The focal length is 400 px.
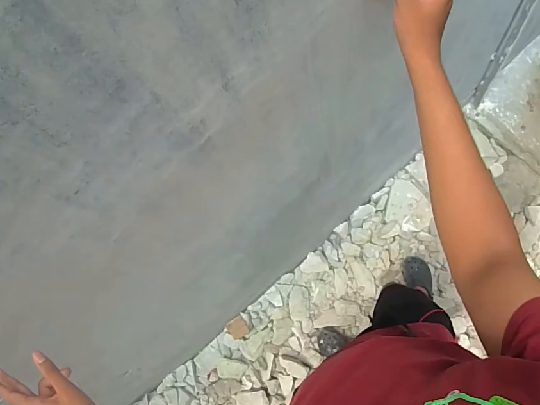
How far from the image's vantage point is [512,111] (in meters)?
1.495

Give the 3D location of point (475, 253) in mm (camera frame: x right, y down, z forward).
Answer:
(226, 54, 391)

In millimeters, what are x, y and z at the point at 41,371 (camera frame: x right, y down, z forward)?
(-276, 196, 381)

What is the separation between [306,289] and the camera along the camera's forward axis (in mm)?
1539

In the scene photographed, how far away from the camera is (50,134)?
0.287 meters

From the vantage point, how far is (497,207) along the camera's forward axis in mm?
394

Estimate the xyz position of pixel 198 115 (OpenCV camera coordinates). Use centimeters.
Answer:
(-7.8, -9.5, 41.9)

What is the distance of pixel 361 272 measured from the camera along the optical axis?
154.2 cm

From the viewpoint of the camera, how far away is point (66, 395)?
37.5 cm

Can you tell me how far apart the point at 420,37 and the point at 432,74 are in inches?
1.75

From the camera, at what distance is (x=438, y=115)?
41.1 centimetres

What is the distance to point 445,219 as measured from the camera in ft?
1.376

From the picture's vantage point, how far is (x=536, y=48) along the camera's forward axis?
5.329 ft

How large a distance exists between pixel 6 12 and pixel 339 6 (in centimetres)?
36.4

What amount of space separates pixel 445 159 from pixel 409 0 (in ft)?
0.615
